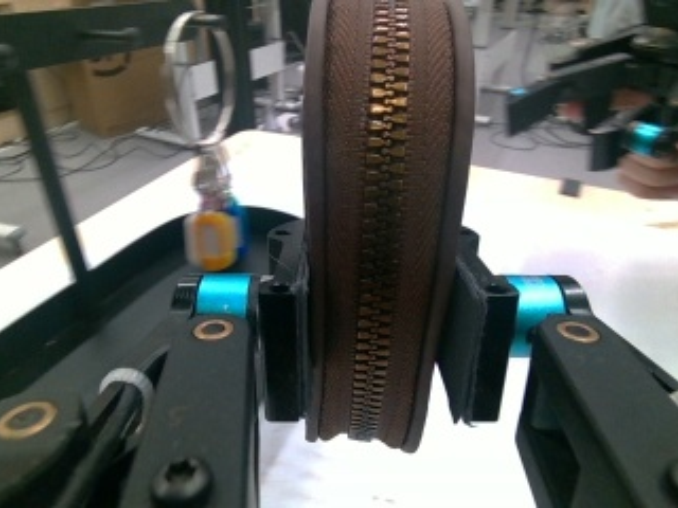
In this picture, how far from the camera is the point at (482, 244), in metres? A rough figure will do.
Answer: 0.41 m from the camera.
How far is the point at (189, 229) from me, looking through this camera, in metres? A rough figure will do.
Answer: The camera is 0.34 m from the point at (189, 229).
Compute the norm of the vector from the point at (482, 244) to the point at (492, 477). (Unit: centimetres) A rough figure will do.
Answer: Looks like 22 cm.
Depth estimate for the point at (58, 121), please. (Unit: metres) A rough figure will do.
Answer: 2.42 m.
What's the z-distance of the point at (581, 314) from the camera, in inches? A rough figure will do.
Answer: The depth is 3 in.
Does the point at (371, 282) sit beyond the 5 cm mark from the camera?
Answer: Yes
